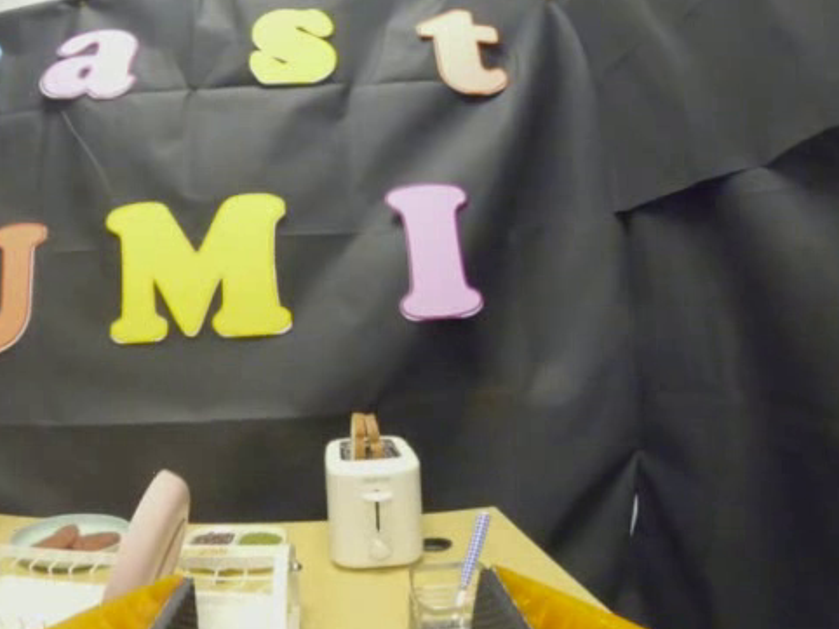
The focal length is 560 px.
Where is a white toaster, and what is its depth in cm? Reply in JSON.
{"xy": [371, 481], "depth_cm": 70.3}
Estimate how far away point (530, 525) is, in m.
1.057
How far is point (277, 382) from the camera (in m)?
1.034
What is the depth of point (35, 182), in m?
0.994
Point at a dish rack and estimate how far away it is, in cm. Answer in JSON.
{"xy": [16, 589], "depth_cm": 55.9}
